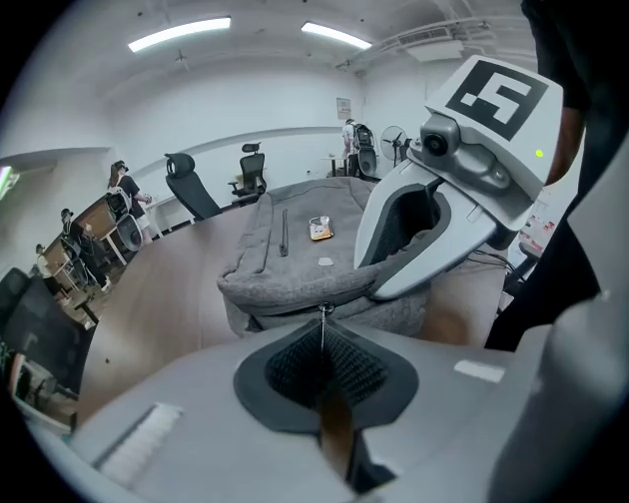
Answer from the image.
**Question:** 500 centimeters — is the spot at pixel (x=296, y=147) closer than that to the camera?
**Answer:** Yes

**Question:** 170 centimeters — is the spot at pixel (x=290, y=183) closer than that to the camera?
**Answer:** No

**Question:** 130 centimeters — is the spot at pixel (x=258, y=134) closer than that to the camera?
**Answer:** No

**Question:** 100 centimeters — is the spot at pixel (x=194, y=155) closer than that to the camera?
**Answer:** No

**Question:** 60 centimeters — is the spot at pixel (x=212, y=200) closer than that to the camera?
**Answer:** No

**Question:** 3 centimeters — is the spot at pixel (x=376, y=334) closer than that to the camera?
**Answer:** No

